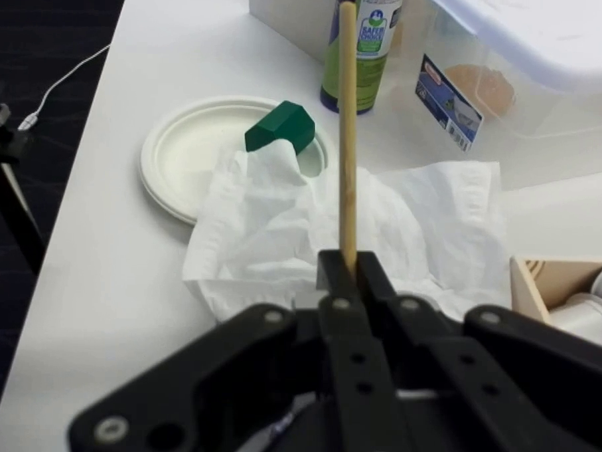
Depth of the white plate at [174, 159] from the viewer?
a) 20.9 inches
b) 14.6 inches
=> b) 14.6 inches
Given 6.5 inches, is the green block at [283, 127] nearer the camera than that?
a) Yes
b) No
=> b) No
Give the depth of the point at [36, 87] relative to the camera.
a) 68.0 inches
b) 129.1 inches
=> a) 68.0 inches
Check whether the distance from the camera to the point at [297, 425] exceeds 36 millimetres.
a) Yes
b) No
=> a) Yes
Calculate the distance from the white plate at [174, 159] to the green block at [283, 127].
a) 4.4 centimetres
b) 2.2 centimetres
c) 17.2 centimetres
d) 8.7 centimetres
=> d) 8.7 centimetres
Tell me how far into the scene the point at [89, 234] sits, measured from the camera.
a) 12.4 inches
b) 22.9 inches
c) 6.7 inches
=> a) 12.4 inches
